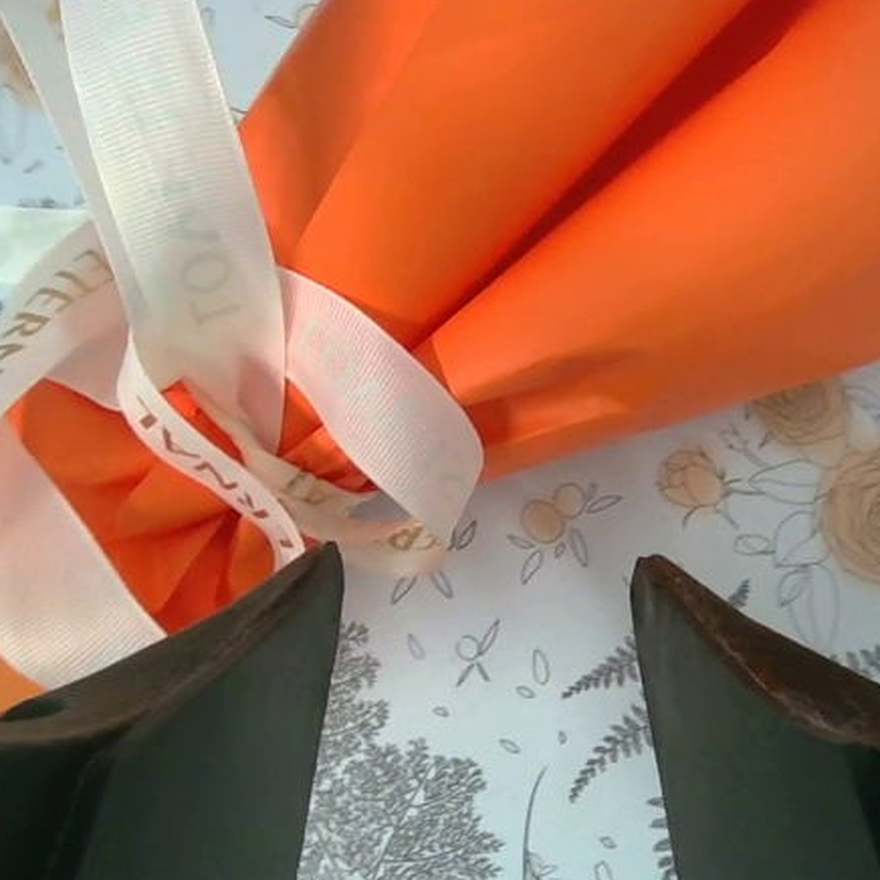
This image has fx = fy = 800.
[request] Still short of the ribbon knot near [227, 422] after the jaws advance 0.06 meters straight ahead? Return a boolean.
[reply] False
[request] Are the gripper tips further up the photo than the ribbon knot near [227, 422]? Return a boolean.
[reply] False.
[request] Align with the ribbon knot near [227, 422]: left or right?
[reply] Left.
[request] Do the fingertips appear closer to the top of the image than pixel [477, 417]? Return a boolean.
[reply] False.
